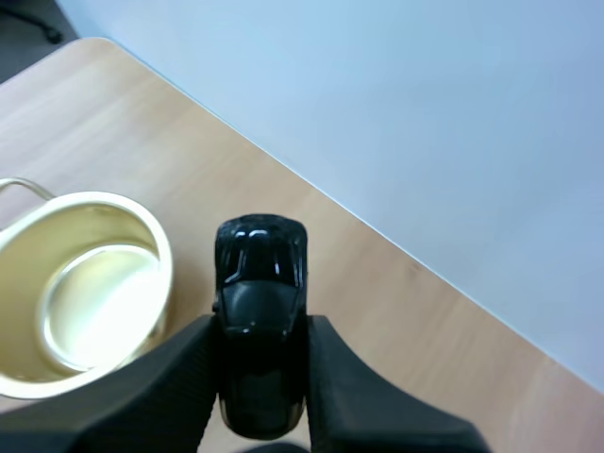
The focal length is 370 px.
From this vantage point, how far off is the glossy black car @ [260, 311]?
101 mm from the camera.
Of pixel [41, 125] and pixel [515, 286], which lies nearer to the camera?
The closer one is pixel [515, 286].
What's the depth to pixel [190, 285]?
The depth is 359 mm.
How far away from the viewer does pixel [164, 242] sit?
Around 305 mm.
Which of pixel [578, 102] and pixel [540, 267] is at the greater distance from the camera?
The farther one is pixel [540, 267].
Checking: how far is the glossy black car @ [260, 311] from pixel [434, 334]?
I get 275 mm.
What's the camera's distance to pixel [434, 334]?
Looks like 332 mm.
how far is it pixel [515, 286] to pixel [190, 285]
My estimate is 285 mm.
